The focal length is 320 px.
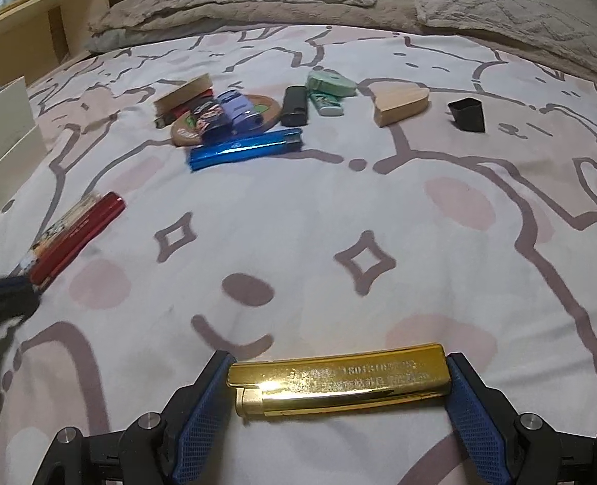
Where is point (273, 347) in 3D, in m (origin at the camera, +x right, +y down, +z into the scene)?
(-0.010, 0.039, 0.115)

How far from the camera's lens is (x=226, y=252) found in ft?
0.493

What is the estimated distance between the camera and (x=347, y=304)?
0.125 m

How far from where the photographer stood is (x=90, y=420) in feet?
0.306

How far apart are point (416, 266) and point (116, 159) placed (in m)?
0.256

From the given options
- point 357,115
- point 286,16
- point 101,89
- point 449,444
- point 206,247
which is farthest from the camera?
point 286,16

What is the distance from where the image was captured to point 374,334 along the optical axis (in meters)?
0.115

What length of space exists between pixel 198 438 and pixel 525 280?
0.499 ft

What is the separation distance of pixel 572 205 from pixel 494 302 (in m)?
0.129

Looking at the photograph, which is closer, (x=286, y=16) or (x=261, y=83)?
(x=261, y=83)

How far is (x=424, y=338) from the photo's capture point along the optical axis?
11.1 cm

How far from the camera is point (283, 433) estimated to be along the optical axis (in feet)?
0.299

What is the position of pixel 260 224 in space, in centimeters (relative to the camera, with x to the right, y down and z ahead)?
(-2.0, -0.9, 16.2)

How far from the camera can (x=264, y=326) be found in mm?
121

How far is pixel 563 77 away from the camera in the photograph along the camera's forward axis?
1.374 feet

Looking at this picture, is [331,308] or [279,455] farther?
[331,308]

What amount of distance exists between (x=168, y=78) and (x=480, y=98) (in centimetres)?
42.8
